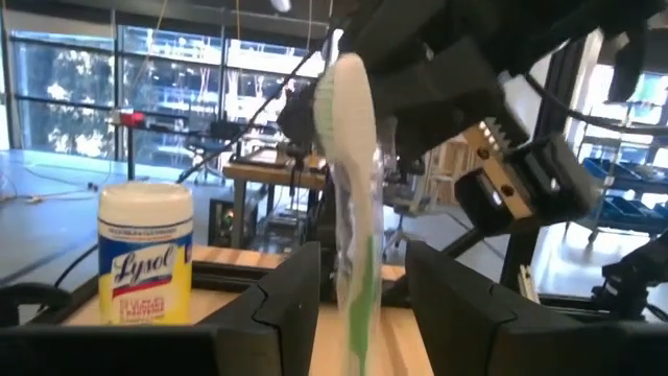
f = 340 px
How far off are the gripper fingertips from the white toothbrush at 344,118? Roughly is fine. About 4cm.
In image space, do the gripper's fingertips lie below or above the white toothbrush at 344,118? Below.
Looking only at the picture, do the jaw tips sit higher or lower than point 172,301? Higher.
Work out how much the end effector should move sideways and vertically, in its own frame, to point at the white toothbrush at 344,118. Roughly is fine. 1cm to the left / 4cm up.
